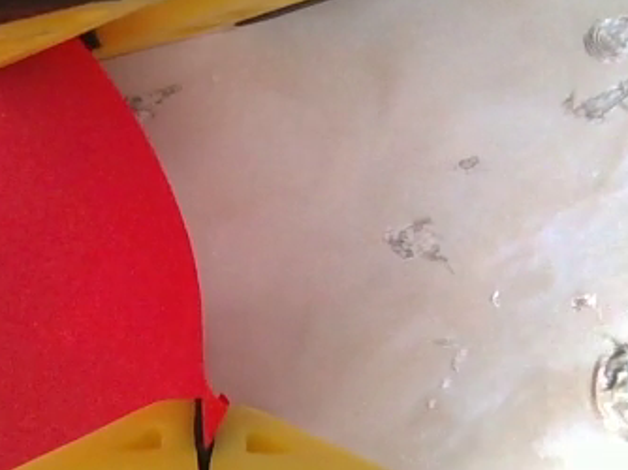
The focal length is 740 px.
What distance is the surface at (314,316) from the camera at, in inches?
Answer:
5.2 inches
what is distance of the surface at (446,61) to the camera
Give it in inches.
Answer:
5.1 inches
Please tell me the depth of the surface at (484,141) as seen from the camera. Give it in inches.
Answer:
5.1 inches
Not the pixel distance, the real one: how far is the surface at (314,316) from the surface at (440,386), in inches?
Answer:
0.9 inches
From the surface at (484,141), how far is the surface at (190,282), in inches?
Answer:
2.2 inches
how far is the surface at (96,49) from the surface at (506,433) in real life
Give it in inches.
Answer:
3.7 inches
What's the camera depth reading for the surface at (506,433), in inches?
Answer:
5.1 inches
